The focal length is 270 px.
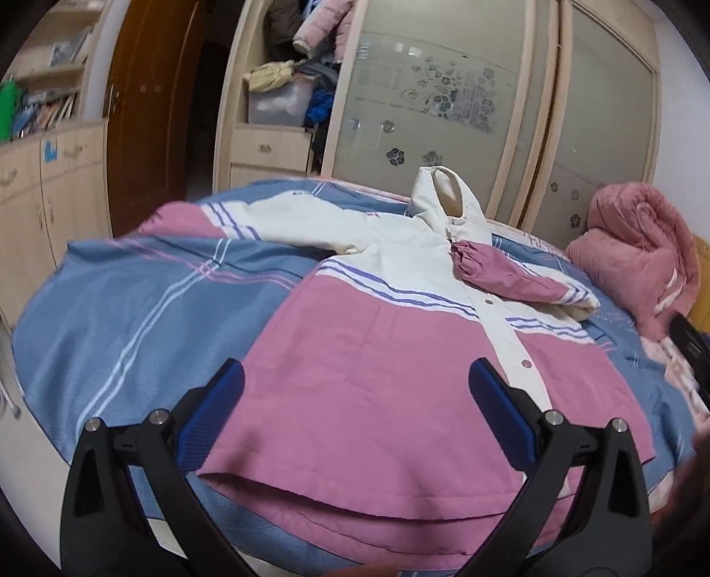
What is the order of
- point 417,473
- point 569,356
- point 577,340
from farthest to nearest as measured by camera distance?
point 577,340
point 569,356
point 417,473

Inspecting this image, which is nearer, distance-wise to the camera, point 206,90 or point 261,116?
point 261,116

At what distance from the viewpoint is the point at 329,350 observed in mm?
243

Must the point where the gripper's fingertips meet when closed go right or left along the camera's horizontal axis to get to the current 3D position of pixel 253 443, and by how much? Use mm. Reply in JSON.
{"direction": "left", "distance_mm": 62}

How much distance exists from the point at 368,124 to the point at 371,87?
0.18m

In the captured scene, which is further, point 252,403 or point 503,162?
point 503,162

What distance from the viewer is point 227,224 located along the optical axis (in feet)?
1.45

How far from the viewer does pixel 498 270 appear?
47.2 centimetres

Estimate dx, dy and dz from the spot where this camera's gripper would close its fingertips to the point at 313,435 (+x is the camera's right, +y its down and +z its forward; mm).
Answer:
(-28, 71, 34)

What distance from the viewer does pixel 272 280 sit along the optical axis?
0.34 metres

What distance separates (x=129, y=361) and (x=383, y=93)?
4.062ft

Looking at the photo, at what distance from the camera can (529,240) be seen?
101.5 cm

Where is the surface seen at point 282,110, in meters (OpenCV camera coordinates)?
(-0.353, -0.838, 1.119)

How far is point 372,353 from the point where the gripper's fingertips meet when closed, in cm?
13.0

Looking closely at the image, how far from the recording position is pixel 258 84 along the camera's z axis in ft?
3.36

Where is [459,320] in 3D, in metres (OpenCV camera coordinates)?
(0.143, 0.054, 0.350)

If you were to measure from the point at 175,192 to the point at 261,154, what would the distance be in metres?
1.21

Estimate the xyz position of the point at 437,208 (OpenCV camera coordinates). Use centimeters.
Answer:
(21.4, -18.5, 66.1)

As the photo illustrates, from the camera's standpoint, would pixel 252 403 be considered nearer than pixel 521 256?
Yes

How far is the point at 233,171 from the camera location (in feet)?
4.22

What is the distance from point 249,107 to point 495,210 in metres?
1.33

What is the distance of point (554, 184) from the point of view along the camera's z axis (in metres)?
1.02

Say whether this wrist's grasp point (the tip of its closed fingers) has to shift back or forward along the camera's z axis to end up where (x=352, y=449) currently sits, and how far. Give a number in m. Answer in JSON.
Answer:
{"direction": "forward", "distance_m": 0.034}

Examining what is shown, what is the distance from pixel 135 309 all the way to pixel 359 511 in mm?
301

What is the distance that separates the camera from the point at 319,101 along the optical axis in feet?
3.44

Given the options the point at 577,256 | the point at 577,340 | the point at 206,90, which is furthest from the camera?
the point at 206,90

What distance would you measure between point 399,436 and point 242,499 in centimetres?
12.7
